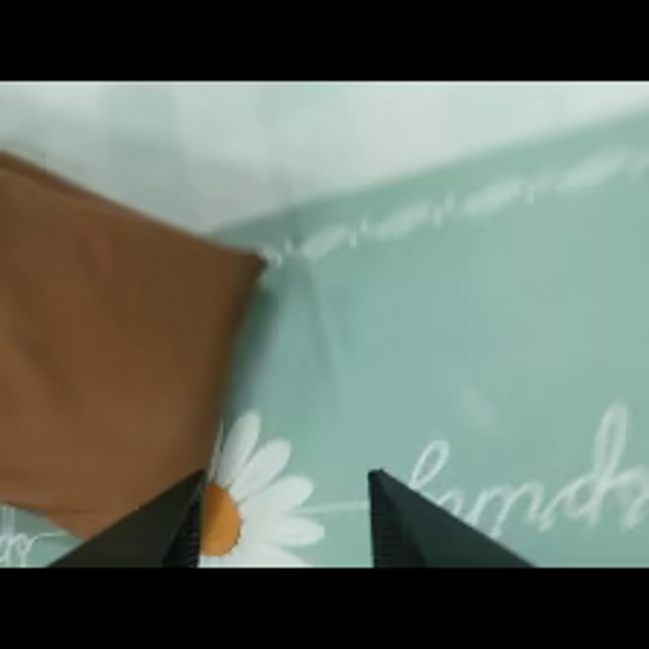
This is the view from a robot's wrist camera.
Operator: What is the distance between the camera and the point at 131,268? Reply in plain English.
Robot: Its depth is about 0.320 m.
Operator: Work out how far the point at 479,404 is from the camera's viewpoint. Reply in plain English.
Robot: Maybe 0.257 m.
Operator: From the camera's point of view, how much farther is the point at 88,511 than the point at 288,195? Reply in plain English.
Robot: By about 0.070 m.
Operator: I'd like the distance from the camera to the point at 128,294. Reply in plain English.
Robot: 0.323 m or so.
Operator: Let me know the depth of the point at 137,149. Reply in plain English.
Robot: About 0.317 m.
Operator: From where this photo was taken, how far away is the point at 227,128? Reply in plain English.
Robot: I'd say 0.293 m.
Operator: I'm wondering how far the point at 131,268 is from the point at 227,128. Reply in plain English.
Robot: I'd say 0.080 m.
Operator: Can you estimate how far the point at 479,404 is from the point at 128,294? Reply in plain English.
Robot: 0.172 m or so.
